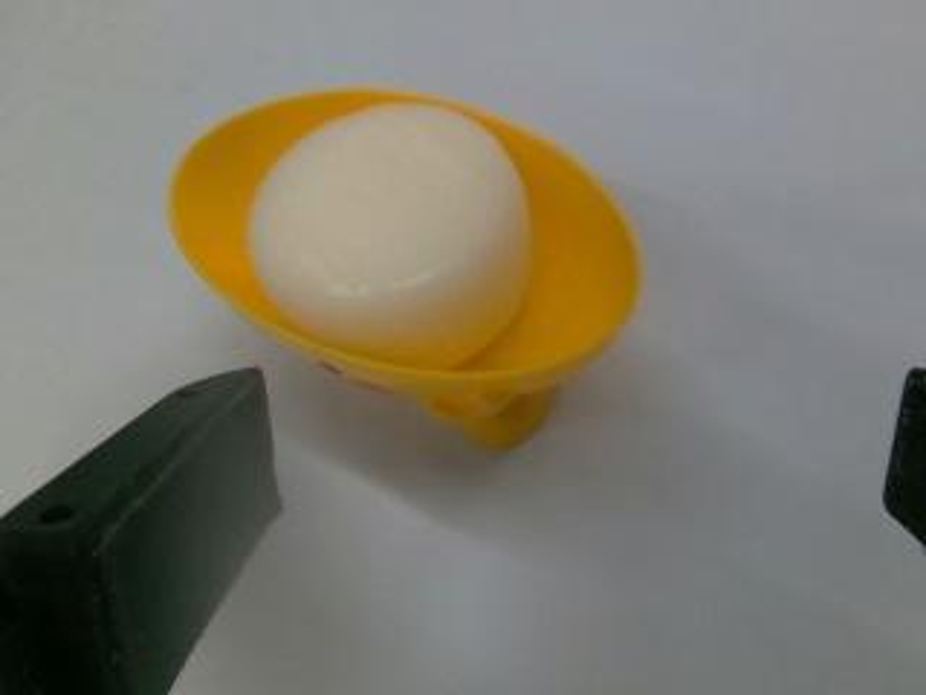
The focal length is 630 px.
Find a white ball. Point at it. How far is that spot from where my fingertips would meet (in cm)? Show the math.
Where the fingertips would meet: at (569, 383), depth ≈ 11.2 cm
White ball: at (392, 209), depth ≈ 13.8 cm
Forward = object depth - fingertip depth = 13.8 - 11.2 = 2.6 cm
Right of the fingertips ≈ -3.7 cm
Down from the fingertips ≈ -3.7 cm
Distance = sqrt(forward^2 + right^2 + down^2) = sqrt(2.6^2 + (-3.7)^2 + (-3.7)^2) = 5.8 cm
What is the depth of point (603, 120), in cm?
23.2
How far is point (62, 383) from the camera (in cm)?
20.9
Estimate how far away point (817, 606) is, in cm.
14.8
